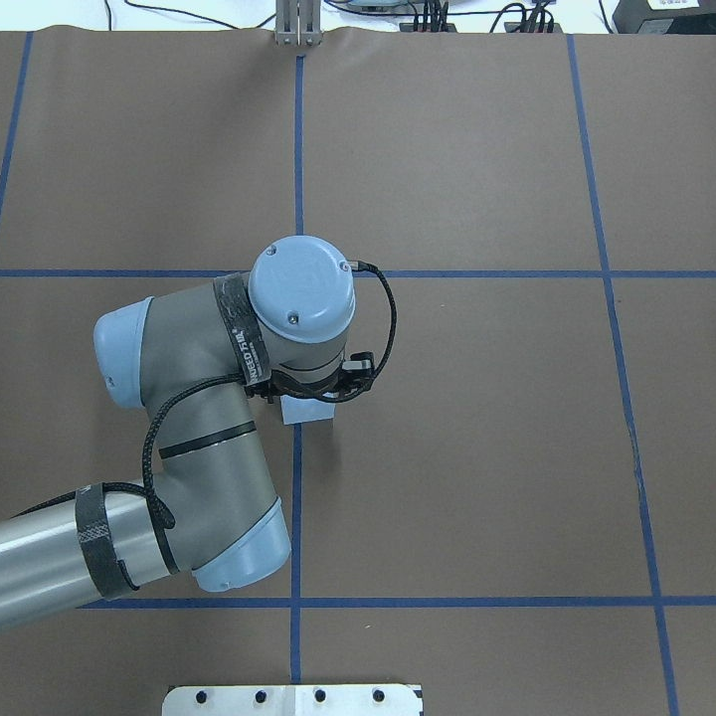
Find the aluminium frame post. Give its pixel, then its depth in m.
(297, 23), 0.991 m
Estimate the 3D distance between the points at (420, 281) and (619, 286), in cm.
25.5
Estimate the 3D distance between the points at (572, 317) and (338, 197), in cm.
34.3
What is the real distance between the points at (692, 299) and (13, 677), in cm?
91.4
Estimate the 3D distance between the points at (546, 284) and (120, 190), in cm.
57.8
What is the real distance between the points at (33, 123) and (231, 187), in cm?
29.9
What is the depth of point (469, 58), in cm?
102.8
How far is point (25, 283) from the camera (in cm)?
89.2
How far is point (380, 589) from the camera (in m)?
0.766
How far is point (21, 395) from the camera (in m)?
0.835
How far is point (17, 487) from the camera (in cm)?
79.6
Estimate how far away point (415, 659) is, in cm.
73.8
